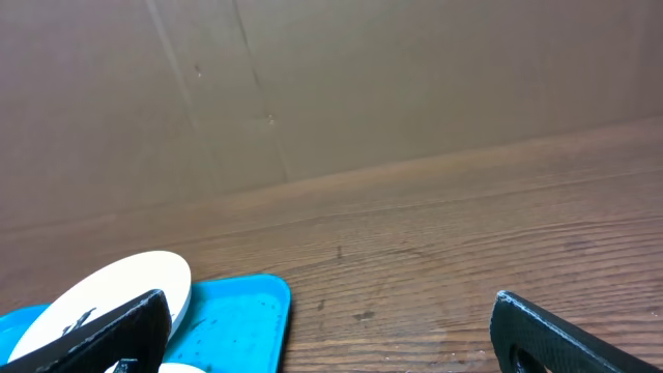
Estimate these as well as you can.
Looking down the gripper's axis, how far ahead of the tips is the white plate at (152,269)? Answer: Something like 0.265 metres.
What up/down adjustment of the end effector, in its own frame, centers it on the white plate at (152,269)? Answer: Move the gripper 0.200 metres down.
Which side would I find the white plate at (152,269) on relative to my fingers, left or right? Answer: I'd say left.
